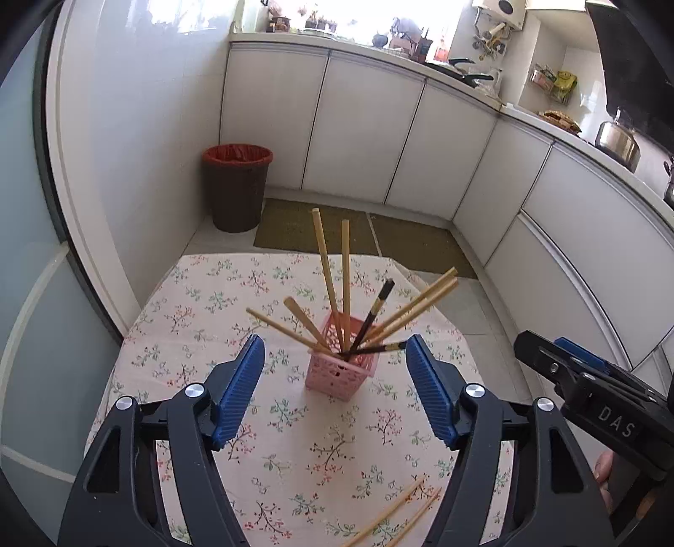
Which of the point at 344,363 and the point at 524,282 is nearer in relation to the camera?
the point at 344,363

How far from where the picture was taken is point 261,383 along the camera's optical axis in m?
0.328

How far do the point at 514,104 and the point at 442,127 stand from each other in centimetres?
69.5

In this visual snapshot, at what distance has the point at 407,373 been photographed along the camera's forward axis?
1.276 feet

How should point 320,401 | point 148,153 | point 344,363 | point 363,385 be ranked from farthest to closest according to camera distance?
point 148,153
point 363,385
point 320,401
point 344,363

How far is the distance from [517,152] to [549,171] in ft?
0.682

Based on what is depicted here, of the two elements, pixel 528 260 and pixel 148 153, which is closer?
pixel 148 153

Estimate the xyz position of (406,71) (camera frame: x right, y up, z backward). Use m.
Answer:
(0.277, 0.817, -0.779)

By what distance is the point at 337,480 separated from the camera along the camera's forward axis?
249 millimetres

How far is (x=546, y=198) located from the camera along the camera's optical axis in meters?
0.676

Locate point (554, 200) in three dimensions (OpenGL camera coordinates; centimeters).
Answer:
(75.3, 25.8, -63.9)

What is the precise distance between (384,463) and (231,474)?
19.7 centimetres

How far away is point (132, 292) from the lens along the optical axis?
35.3cm

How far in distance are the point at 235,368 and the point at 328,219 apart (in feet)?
3.649

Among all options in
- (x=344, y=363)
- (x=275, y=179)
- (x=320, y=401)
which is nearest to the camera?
(x=344, y=363)

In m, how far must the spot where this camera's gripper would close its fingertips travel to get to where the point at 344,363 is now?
0.155

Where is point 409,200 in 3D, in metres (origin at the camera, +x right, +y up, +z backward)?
(0.357, 0.371, -1.222)

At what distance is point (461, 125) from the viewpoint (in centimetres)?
93.5

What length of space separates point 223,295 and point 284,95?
85.7cm

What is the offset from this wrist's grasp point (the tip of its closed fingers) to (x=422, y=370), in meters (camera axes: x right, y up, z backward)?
(0.035, -0.004, 0.033)

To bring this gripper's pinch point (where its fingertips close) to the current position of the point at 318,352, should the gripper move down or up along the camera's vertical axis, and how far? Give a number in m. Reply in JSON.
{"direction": "down", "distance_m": 0.050}

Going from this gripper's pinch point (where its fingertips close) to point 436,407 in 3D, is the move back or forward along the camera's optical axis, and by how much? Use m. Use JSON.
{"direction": "back", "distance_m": 0.050}

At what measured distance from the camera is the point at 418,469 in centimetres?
27.1

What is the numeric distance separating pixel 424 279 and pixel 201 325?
86.1 cm

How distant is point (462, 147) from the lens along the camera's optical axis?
1.009 meters

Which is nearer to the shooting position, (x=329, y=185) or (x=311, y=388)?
(x=311, y=388)

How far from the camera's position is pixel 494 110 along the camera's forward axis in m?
0.860
